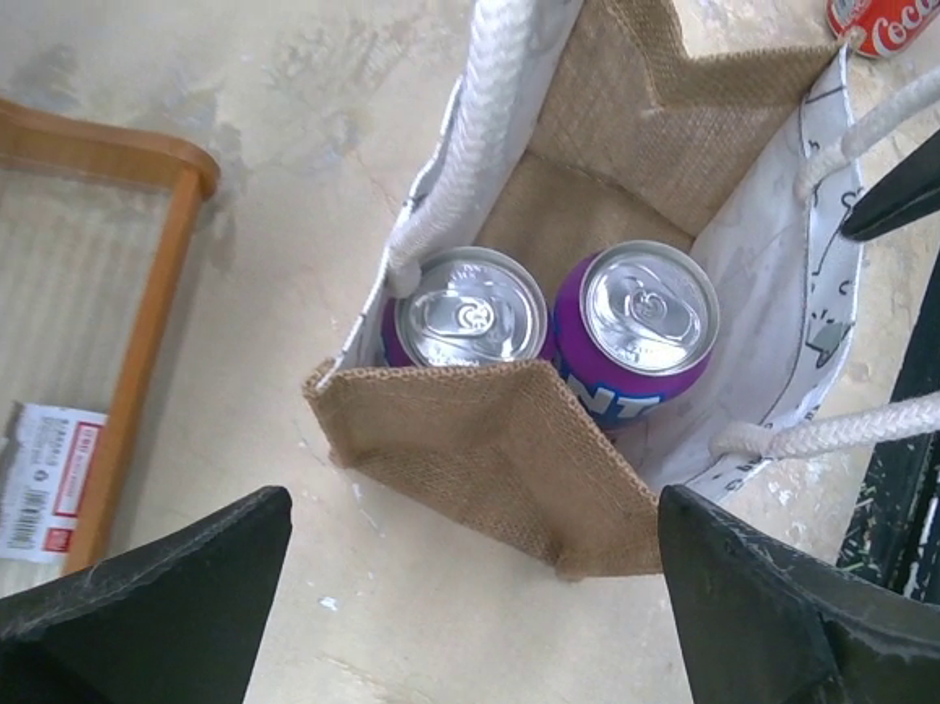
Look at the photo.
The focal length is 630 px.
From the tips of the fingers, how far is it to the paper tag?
23.9 centimeters
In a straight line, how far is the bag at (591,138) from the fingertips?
23.3 centimeters
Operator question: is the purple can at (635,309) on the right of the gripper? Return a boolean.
true
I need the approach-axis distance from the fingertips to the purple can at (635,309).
10.0 centimeters
